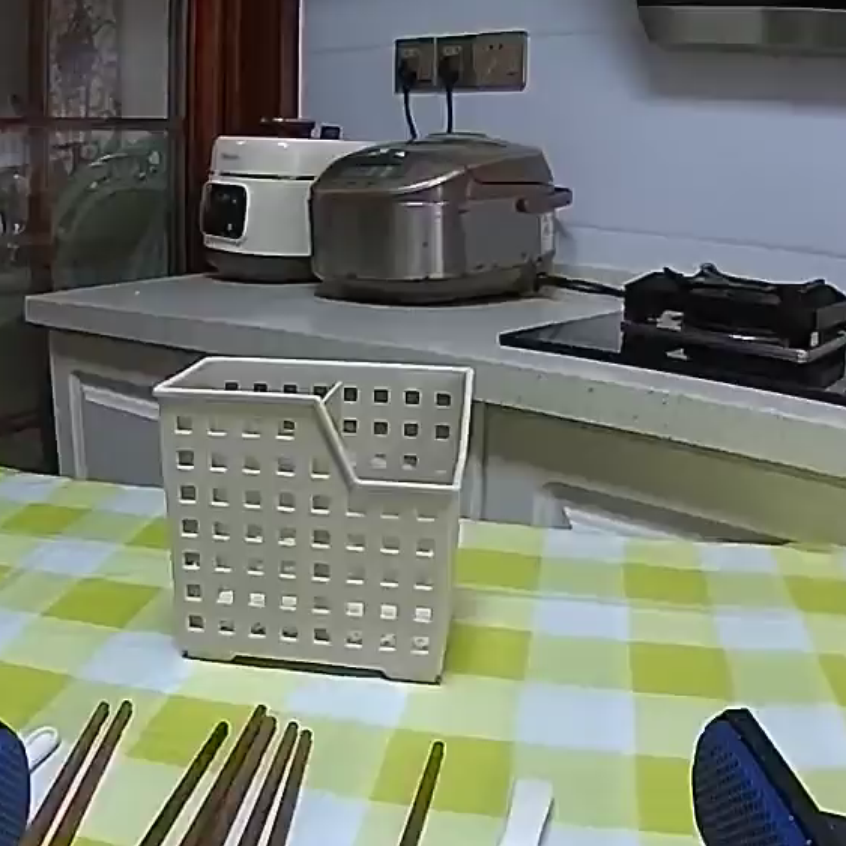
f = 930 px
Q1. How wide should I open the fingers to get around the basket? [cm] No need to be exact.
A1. ~14 centimeters

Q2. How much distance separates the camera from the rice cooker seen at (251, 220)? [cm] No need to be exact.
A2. ~133 centimeters

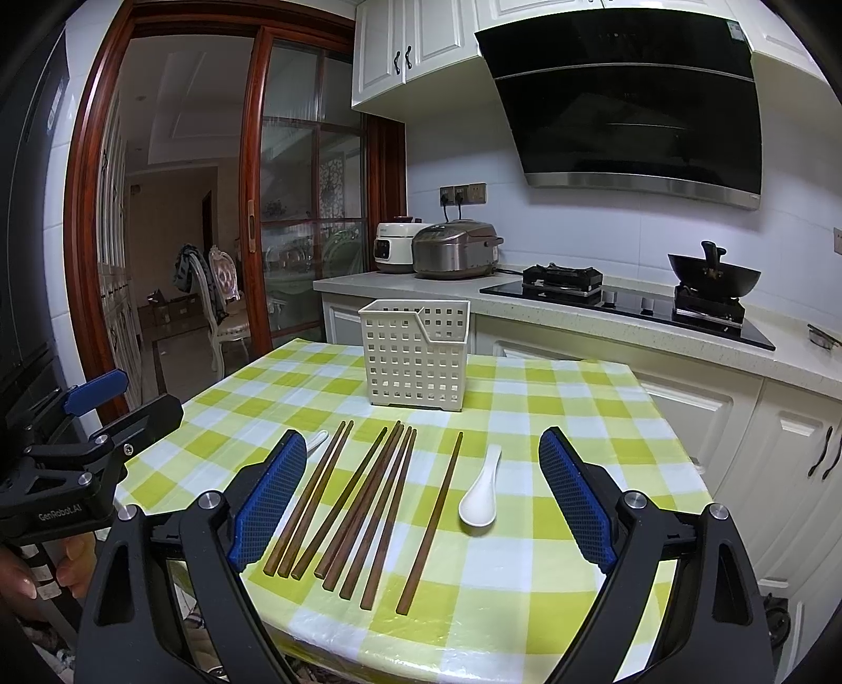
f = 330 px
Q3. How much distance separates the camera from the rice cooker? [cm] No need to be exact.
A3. ~132 centimeters

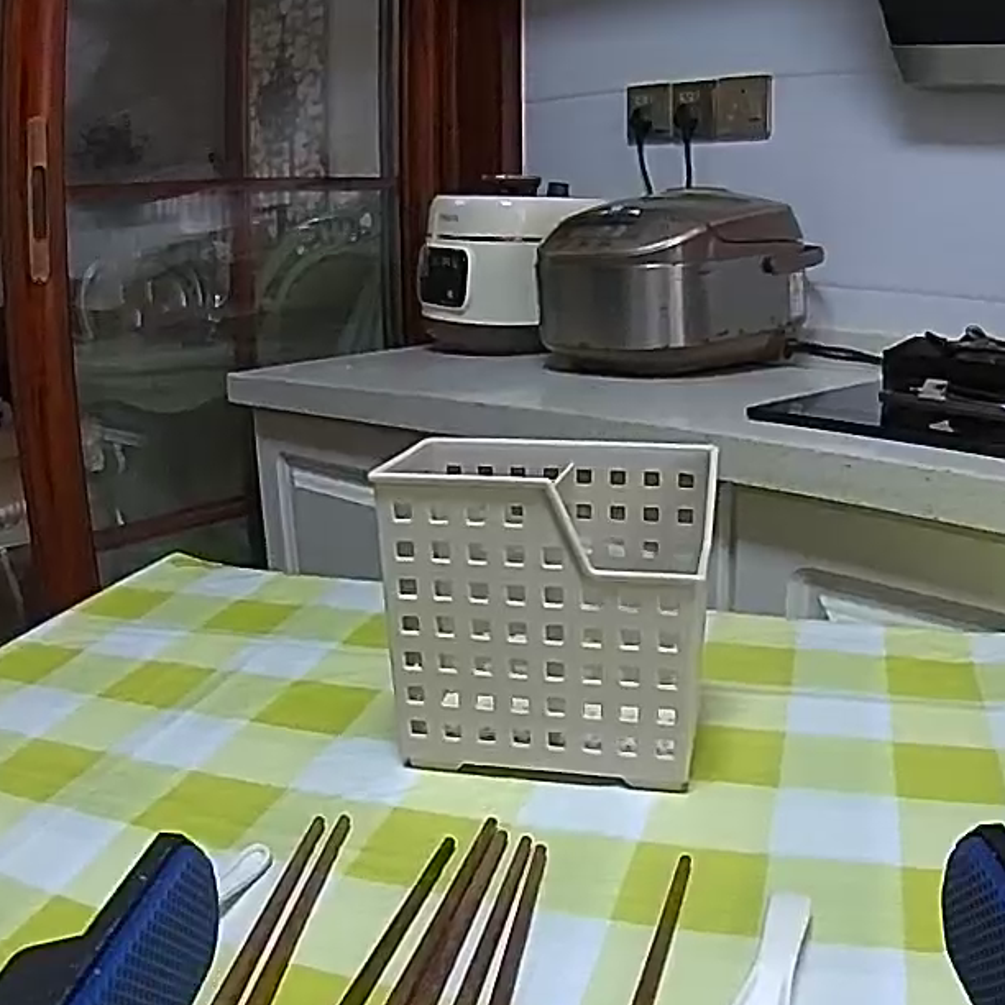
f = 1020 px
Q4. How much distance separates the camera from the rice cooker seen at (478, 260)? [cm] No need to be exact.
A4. ~132 centimeters

